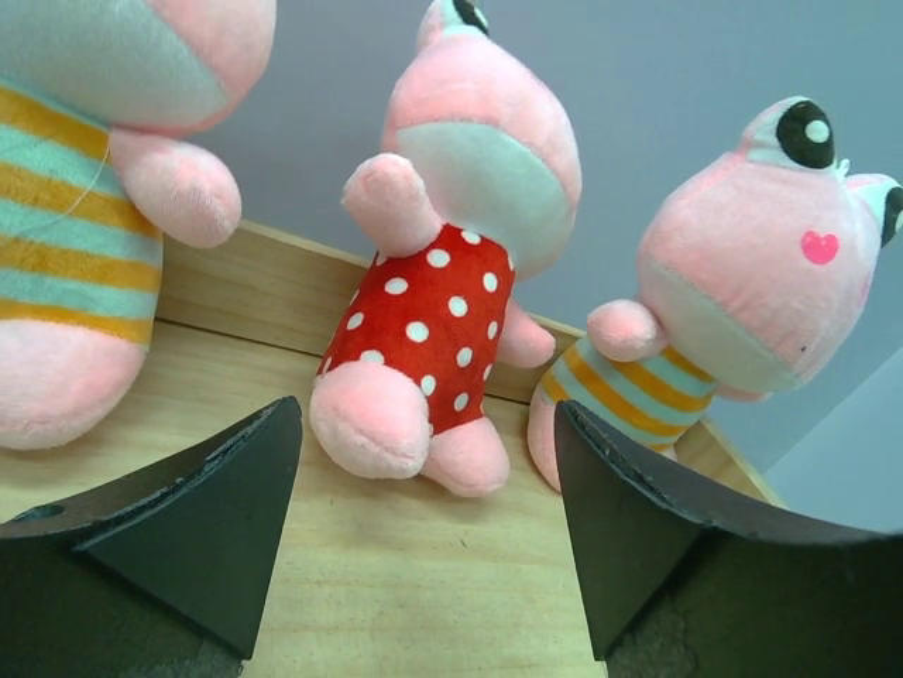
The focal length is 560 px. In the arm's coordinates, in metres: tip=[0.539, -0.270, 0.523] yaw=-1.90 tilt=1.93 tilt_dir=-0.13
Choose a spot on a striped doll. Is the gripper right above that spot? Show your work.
Striped doll: pixel (105, 81)
Where the gripper would land: (321, 581)
Error right in the image ≈ -0.114 m
Error up in the image ≈ 0.035 m
Image right, in the arm's axes = (cos(yaw), sin(yaw)) = (cos(-1.90), sin(-1.90)) = (-0.323, -0.946)
Image up, in the arm's axes = (-sin(yaw), cos(yaw)) = (0.946, -0.323)
Move = error right * image right + error up * image up = -0.114 * (-0.323, -0.946) + 0.035 * (0.946, -0.323) = (0.070, 0.097) m
Target = tip + move = (0.539, -0.270) + (0.070, 0.097) = (0.609, -0.173) m
Length of the move = sqrt(0.070^2 + 0.097^2) = 0.120 m
Lined up (within 0.02 m)? 0.120 >= 0.02, so no
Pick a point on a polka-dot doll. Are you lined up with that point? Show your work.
Polka-dot doll: pixel (466, 201)
Where the gripper would land: (321, 581)
Error right in the image ≈ -0.007 m, ignoring height (the point only appears right of the landing spot because of the viewpoint)
Error up in the image ≈ 0.095 m
Image right, in the arm's axes = (cos(yaw), sin(yaw)) = (cos(-1.90), sin(-1.90)) = (-0.323, -0.946)
Image up, in the arm's axes = (-sin(yaw), cos(yaw)) = (0.946, -0.323)
Move = error right * image right + error up * image up = -0.007 * (-0.323, -0.946) + 0.095 * (0.946, -0.323) = (0.092, -0.024) m
Target = tip + move = (0.539, -0.270) + (0.092, -0.024) = (0.631, -0.294) m
Length of the move = sqrt(0.092^2 + (-0.024)^2) = 0.095 m
Lined up (within 0.02 m)? 0.095 >= 0.02, so no
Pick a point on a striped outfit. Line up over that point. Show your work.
Striped outfit: pixel (653, 396)
Where the gripper would land: (321, 581)
Error right in the image ≈ 0.118 m
Error up in the image ≈ 0.101 m
Image right, in the arm's axes = (cos(yaw), sin(yaw)) = (cos(-1.90), sin(-1.90)) = (-0.323, -0.946)
Image up, in the arm's axes = (-sin(yaw), cos(yaw)) = (0.946, -0.323)
Move = error right * image right + error up * image up = 0.118 * (-0.323, -0.946) + 0.101 * (0.946, -0.323) = (0.057, -0.144) m
Target = tip + move = (0.539, -0.270) + (0.057, -0.144) = (0.596, -0.414) m
Length of the move = sqrt(0.057^2 + (-0.144)^2) = 0.155 m
Lined up already (within 0.02 m)? 0.155 >= 0.02, so no
